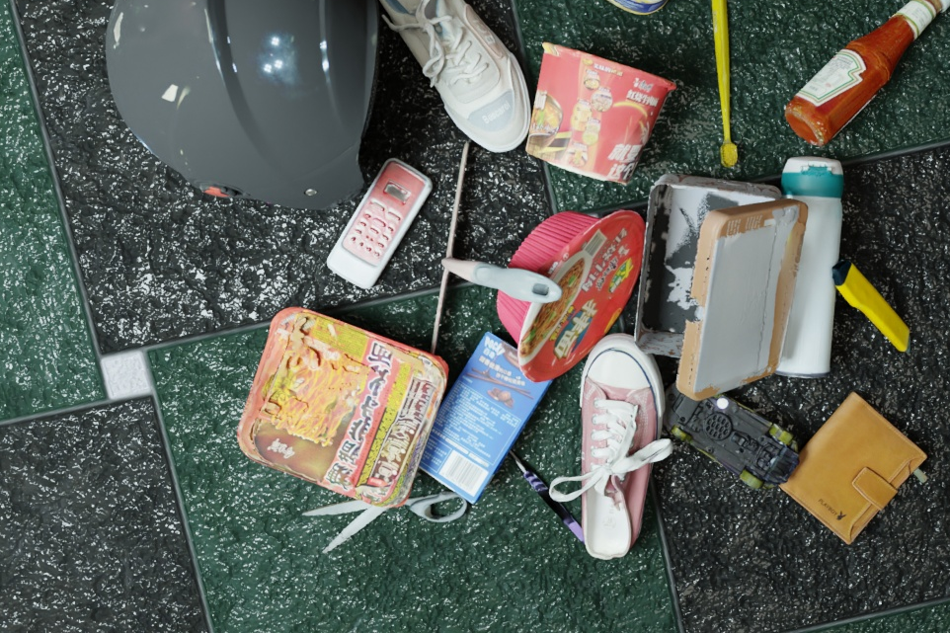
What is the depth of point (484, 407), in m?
0.928
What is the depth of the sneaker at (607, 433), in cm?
92.7
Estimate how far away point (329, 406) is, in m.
0.880
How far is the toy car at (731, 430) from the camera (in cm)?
96.1
